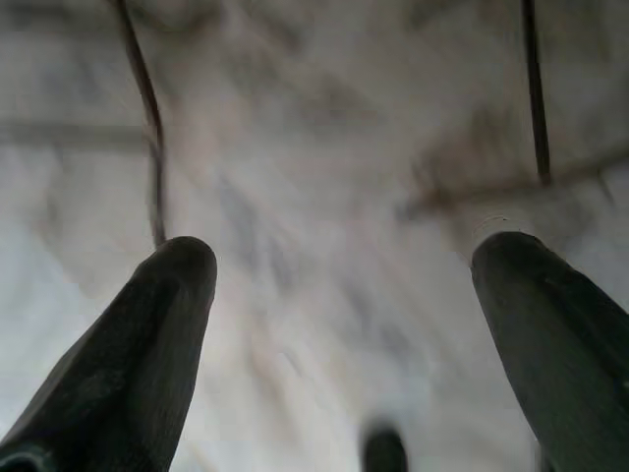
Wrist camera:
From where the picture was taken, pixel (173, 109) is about 0.815 m away.
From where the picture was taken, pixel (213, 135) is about 0.817 m away.
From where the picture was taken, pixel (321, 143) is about 0.810 m away.
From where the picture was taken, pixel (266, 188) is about 0.779 m away.
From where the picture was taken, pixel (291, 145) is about 0.810 m away.
